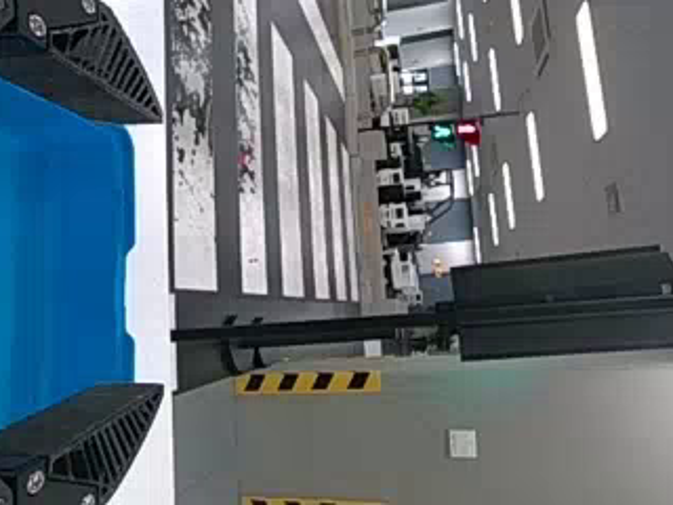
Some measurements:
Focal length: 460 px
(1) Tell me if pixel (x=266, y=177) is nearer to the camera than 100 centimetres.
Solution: Nope.
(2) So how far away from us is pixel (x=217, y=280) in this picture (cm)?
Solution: 238 centimetres.
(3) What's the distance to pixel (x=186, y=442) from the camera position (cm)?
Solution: 193 centimetres.
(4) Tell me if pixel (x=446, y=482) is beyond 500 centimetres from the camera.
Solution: Nope.
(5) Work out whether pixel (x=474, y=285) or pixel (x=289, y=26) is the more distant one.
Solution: Pixel (x=289, y=26).
